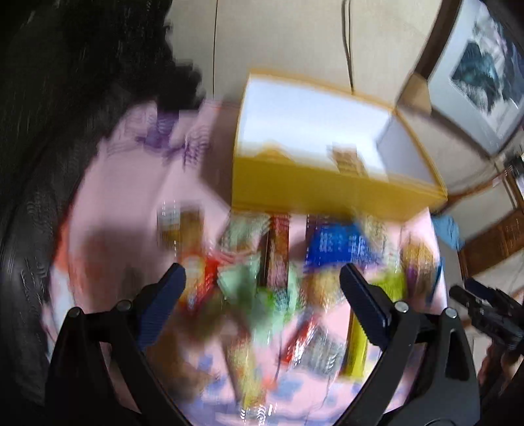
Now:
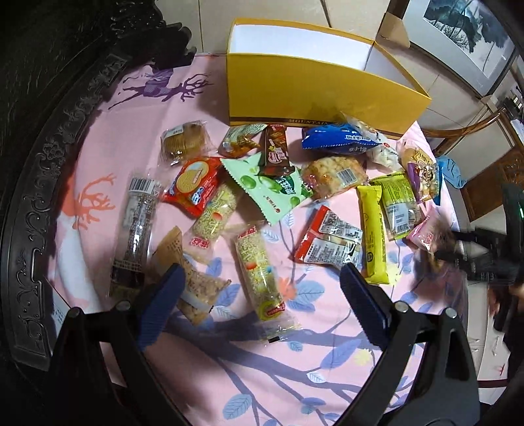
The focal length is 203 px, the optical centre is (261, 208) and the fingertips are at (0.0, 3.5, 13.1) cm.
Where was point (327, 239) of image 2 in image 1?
[311, 353]
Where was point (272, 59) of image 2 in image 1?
[282, 167]
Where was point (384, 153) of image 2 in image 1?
[387, 256]
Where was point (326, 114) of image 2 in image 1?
[334, 204]
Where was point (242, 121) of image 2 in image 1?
[245, 206]
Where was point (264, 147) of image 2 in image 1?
[264, 258]
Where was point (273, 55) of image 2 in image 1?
[283, 162]
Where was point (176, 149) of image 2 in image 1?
[172, 242]
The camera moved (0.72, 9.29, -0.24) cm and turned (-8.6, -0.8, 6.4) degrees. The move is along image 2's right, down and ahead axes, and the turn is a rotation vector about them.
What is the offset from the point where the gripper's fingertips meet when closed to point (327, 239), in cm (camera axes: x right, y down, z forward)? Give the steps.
Same point in image 1: (311, 353)
Lens distortion: too large to triangulate
Estimated depth ≈ 21.0 cm
Right of the camera ≈ 7.1 cm
Down from the camera ≈ 3.3 cm
From the fingertips = (right, down, depth) - fingertips = (7.1, 3.3, 21.0) - (0.0, 3.5, 13.1) = (7.1, -0.2, 7.9) cm
Between the fingers? no
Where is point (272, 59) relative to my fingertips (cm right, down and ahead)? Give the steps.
Same point in image 1: (282, 167)
Lens distortion: too large to triangulate
Estimated depth ≈ 18.4 cm
Right of the camera ≈ 1.3 cm
Down from the camera ≈ -17.0 cm
From the fingertips = (right, down, depth) - fingertips = (1.3, -17.0, 18.4) - (0.0, 3.5, 13.1) = (1.3, -20.5, 5.3) cm
Between the fingers? no
